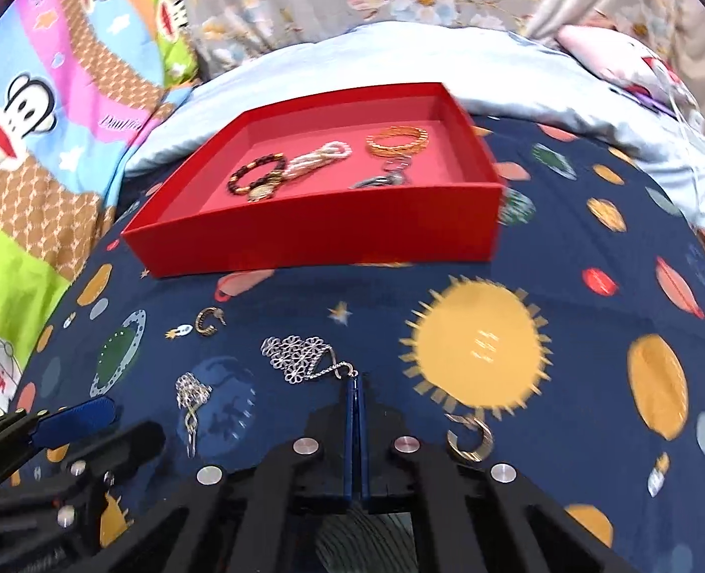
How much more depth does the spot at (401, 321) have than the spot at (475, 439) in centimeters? approx. 4.1cm
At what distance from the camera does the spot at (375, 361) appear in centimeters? approx. 13.5cm
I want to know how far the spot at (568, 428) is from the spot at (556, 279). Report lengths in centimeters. approx. 8.2cm
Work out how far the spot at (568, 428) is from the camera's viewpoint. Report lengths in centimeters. approx. 9.6cm
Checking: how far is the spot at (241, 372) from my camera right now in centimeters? approx. 14.4cm
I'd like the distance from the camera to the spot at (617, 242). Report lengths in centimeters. approx. 15.5cm
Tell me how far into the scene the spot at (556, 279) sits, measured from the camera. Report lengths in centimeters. approx. 14.3cm
